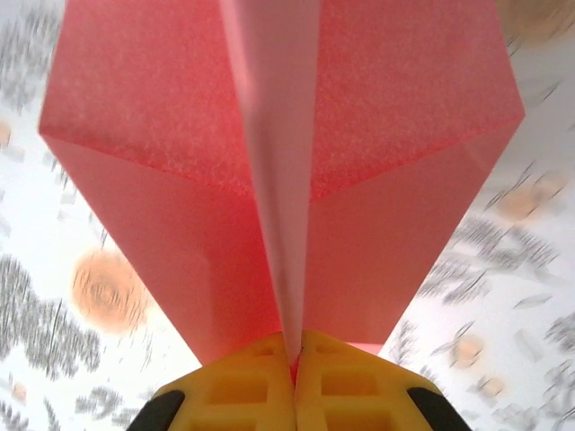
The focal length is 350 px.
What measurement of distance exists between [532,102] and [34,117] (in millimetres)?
201

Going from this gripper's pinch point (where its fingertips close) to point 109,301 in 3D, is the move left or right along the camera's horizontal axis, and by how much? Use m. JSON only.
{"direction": "left", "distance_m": 0.089}

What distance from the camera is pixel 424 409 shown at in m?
0.057

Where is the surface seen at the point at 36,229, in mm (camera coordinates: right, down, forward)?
(-123, 7, 169)

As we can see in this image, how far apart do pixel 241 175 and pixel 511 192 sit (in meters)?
0.106

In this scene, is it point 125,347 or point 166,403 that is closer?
point 166,403

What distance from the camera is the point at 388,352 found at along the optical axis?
14.7cm

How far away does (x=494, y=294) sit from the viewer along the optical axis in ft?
0.438

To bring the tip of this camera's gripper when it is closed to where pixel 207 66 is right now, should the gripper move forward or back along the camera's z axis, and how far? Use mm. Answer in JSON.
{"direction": "back", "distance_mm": 28}

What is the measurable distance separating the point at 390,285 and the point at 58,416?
0.677ft

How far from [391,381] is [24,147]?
0.596 feet

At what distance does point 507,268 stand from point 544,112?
56mm

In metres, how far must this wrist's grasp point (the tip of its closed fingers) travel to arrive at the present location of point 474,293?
0.082

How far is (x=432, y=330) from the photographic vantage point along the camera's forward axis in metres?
0.141

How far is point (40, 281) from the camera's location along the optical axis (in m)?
0.175

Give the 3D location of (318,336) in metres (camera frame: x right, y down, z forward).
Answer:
(0.007, 0.030, 0.085)

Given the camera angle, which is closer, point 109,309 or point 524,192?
point 524,192

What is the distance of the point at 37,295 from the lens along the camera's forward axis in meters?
0.178

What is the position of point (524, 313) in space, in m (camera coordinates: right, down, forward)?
(0.090, 0.038, 0.133)

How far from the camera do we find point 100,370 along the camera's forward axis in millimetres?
180

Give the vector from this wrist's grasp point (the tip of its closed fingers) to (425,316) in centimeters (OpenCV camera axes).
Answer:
(5.3, 0.5, 4.7)

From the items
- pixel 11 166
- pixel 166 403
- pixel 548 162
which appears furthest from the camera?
pixel 11 166

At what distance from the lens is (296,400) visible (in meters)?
0.061

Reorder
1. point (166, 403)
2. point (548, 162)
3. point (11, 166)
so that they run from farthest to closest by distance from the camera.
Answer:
1. point (11, 166)
2. point (548, 162)
3. point (166, 403)

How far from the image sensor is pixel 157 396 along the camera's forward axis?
0.063 meters
